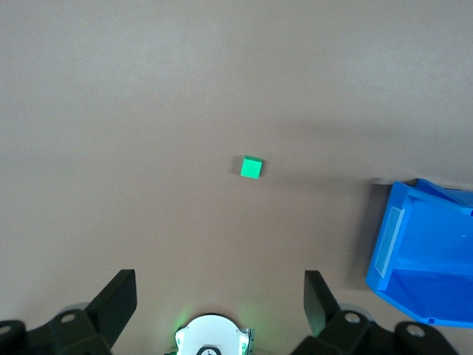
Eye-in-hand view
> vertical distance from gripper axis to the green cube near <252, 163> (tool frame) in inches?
up 2.4 inches
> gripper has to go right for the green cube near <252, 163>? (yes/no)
yes
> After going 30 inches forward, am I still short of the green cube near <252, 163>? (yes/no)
no
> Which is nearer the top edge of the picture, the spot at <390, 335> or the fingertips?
the fingertips
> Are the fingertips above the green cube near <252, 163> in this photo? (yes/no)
no
